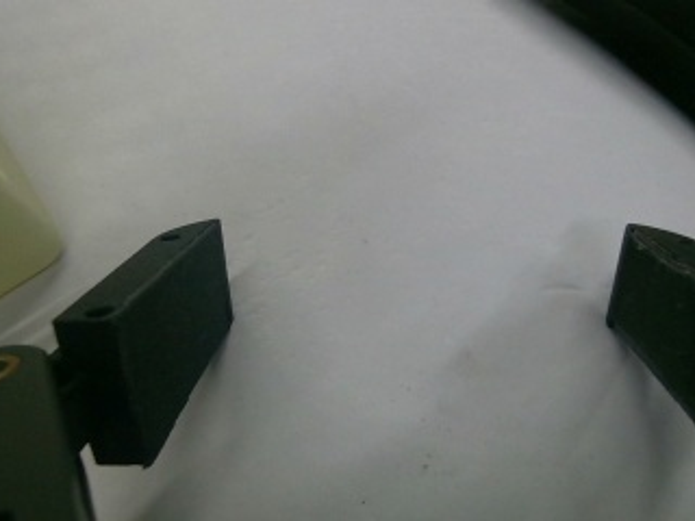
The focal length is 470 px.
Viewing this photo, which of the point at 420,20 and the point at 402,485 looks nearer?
the point at 402,485

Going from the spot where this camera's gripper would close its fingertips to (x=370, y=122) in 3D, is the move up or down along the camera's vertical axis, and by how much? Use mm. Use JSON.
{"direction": "up", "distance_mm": 42}

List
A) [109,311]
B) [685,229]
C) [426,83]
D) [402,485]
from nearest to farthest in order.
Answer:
[109,311] < [402,485] < [685,229] < [426,83]

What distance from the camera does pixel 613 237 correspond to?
10.5cm

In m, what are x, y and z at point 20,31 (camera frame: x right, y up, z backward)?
(-0.093, 0.066, -0.143)

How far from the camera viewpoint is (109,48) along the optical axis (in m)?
0.139

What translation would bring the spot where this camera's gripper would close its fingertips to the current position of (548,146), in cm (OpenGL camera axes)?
(3.1, 3.6, -0.6)

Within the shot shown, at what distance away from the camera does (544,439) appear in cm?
8.6

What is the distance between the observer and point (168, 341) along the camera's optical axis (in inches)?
2.86

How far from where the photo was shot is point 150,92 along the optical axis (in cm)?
13.0

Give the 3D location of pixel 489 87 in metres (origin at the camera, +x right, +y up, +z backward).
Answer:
(0.039, 0.048, -0.127)

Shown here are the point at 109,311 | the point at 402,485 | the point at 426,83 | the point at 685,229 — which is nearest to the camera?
the point at 109,311

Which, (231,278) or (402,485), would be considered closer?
(402,485)

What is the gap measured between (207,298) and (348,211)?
0.041 metres

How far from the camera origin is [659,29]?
0.416 feet

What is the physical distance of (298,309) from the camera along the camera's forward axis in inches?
3.97

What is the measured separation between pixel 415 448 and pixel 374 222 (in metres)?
0.050

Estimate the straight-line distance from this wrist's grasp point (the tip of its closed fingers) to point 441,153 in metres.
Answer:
0.034

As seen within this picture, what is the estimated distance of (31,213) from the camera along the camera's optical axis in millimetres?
98

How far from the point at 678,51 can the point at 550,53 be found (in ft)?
0.116

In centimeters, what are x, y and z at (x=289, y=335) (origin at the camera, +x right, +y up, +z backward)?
(-1.2, -1.5, -9.9)

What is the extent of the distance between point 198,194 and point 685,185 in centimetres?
12.0

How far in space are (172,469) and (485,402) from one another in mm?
60

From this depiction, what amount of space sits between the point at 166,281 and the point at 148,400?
1.7 centimetres

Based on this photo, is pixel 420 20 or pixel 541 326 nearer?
pixel 541 326

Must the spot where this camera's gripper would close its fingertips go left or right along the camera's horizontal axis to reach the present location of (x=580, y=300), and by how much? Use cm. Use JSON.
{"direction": "right", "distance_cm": 3.0}

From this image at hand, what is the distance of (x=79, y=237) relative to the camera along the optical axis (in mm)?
112
